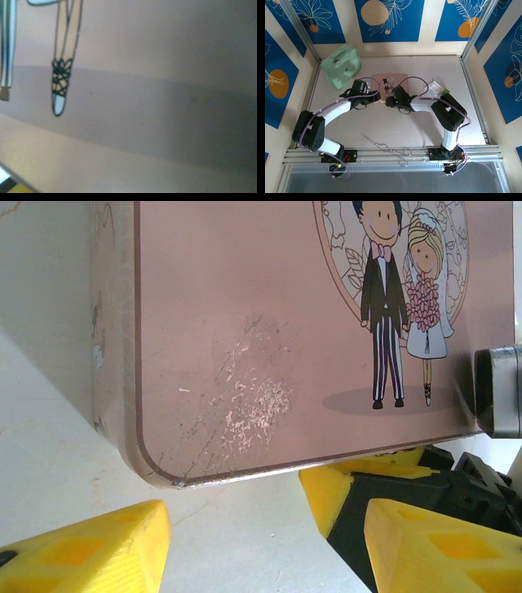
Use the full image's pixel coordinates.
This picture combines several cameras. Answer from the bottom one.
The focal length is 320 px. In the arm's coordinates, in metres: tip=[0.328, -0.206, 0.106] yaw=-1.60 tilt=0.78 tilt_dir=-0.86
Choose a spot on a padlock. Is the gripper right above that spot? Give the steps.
Padlock: pixel (499, 390)
Where the gripper would land: (256, 511)
Offset right in the image ≈ 0.120 m
Offset up in the image ≈ 0.038 m
Image right, in the arm's axes = (cos(yaw), sin(yaw)) = (cos(-1.60), sin(-1.60)) = (-0.029, -1.000)
Image up, in the arm's axes = (-sin(yaw), cos(yaw)) = (1.000, -0.029)
Move = offset right * image right + offset up * image up = 0.120 * (-0.029, -1.000) + 0.038 * (1.000, -0.029) = (0.035, -0.121) m
Goal = tip + move = (0.328, -0.206) + (0.035, -0.121) = (0.363, -0.327) m
Distance to move = sqrt(0.035^2 + (-0.121)^2) = 0.126 m
Lined up (within 0.02 m)? 0.126 >= 0.02, so no
